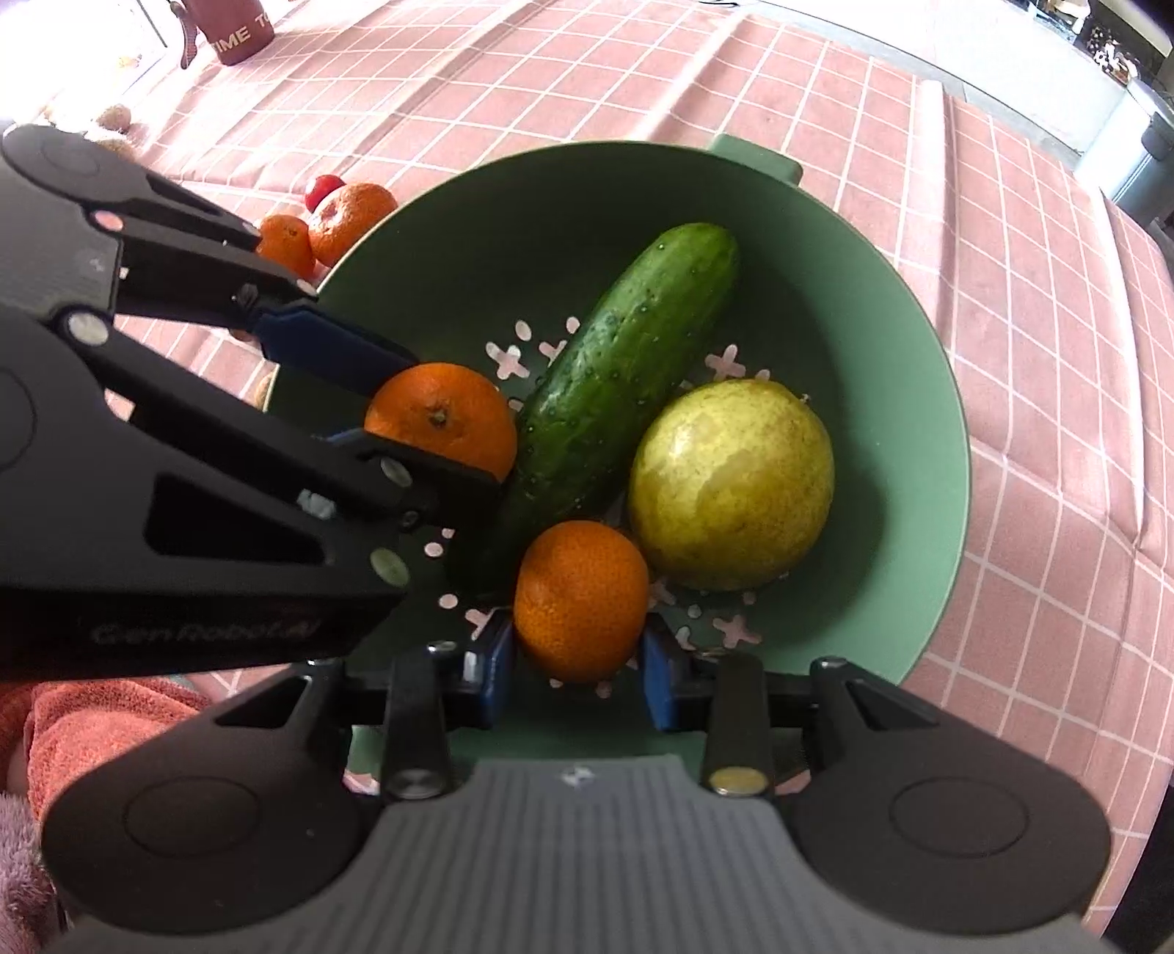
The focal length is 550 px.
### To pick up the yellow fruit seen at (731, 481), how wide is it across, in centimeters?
Around 6 cm, I'd say.

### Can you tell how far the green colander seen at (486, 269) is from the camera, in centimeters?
I'd estimate 18 cm.

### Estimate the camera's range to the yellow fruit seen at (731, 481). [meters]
I'd estimate 0.14 m.

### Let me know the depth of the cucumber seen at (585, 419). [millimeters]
About 160 mm.

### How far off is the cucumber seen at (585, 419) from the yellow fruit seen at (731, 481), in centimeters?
5 cm

